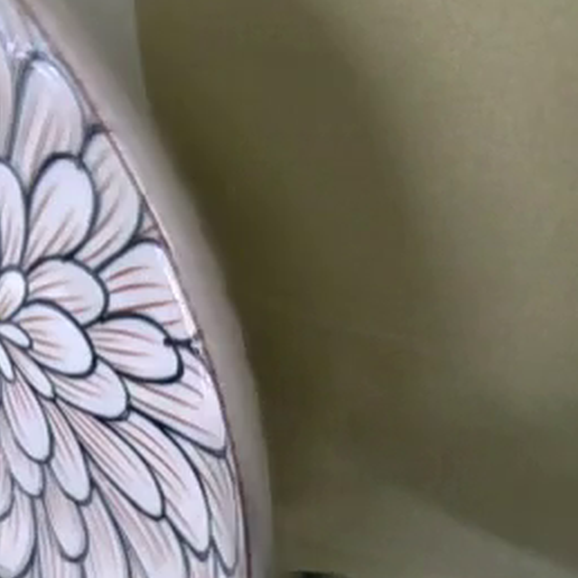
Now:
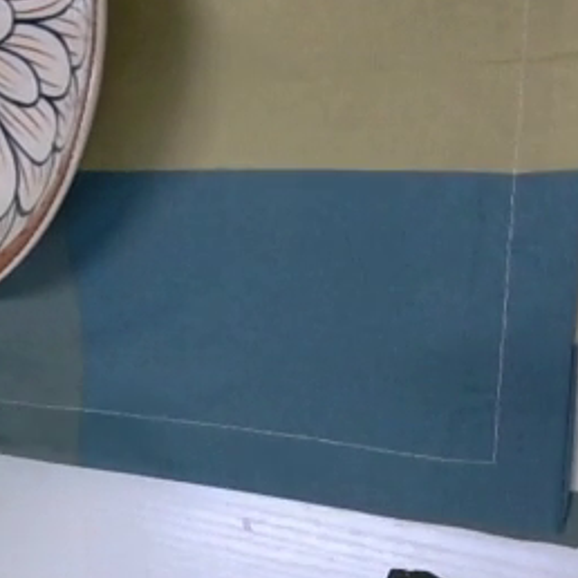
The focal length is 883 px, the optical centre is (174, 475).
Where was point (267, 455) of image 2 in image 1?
out of view
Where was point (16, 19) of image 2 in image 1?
[131, 405]
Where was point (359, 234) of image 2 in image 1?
out of view
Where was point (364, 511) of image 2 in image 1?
out of view
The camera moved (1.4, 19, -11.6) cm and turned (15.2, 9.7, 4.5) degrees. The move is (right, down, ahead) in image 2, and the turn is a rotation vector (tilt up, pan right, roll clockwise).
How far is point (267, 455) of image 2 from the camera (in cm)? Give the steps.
Same point in image 1: out of view, so can't triangulate
Estimated depth ≈ 30.9 cm
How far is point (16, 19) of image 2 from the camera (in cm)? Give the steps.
Same point in image 1: (131, 405)
Lens distortion: small
Without the rotation = (131, 405) rotated by (-15.2, -9.7, -4.5) degrees = (-20, 653)
Disparity in y = 653 - 19 = 634 px
Pixels from centre = 653 - 475 = 178 px
Depth = (focal length · move down - pixels from centre · move ahead) / disparity = (883 · 19 - 178 · (-11.6)) / 634 = (16777 - (-2064.8)) / 634 = 18841.8 / 634 = 29.7 cm
